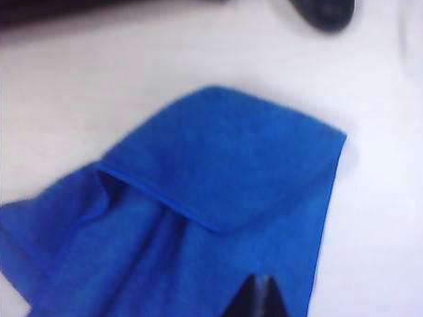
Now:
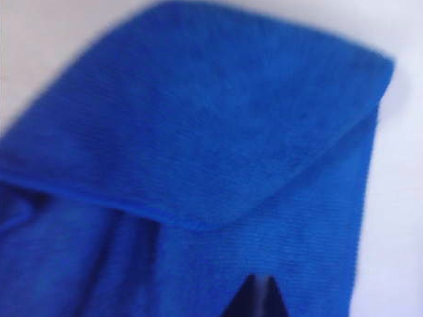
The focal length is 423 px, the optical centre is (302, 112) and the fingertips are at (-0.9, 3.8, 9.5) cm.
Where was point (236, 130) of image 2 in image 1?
[244, 165]
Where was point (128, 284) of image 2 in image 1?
[157, 268]
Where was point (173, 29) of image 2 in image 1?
[215, 101]
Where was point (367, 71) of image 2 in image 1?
[329, 138]
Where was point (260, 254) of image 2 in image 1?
[251, 258]
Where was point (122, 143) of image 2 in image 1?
[176, 163]
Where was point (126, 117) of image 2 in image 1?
[181, 149]
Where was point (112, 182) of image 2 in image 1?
[167, 186]
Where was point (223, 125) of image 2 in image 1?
[236, 161]
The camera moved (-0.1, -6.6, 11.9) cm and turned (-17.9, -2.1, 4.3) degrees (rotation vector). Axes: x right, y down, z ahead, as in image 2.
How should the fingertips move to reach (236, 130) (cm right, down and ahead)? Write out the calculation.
Same point in image 1: (244, 165)
Lens distortion: small
Without the rotation = (244, 165) rotated by (17.9, 2.1, -4.3) degrees = (259, 35)
Shift in y = 35 − 130 = -95 px
Pixels from centre = 35 − 112 = -77 px
Depth = (focal length × move down − pixels from centre × move ahead) ÷ shift = (423 × (-6.6) − (-77) × 11.9) ÷ (-95) = (-2791.8 − (-916.3)) ÷ (-95) = -1875.5 ÷ (-95) = 19.7 cm
Right of the camera = (x − centre x) × depth ÷ focal length = (236 − 302) × 19.7 ÷ 423 = -3.1 cm
Down from the camera = (y − centre y) × depth ÷ focal length = (130 − 112) × 19.7 ÷ 423 = 0.8 cm
Offset = (right, down, depth) − fingertips = (-3.1, 0.8, 19.7) − (-0.9, 3.8, 9.5) = (-2.2, -3.0, 10.2) cm
Between the fingers? no
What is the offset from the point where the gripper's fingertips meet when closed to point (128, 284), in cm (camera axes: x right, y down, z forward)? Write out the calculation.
Same point in image 1: (157, 268)
Lens distortion: small
Without the rotation = (157, 268) rotated by (17.9, 2.1, -4.3) degrees = (189, 137)
Shift in y = 137 − 284 = -147 px
Pixels from centre = 137 − 112 = 25 px
Depth = (focal length × move down − pixels from centre × move ahead) ÷ shift = (423 × (-6.6) − 25 × 11.9) ÷ (-147) = (-2791.8 − 297.5) ÷ (-147) = -3089.3 ÷ (-147) = 21.0 cm
Right of the camera = (x − centre x) × depth ÷ focal length = (128 − 302) × 21.0 ÷ 423 = -8.6 cm
Down from the camera = (y − centre y) × depth ÷ focal length = (284 − 112) × 21.0 ÷ 423 = 8.5 cm
Offset = (right, down, depth) − fingertips = (-8.6, 8.5, 21.0) − (-0.9, 3.8, 9.5) = (-7.7, 4.7, 11.5) cm
Between the fingers? no
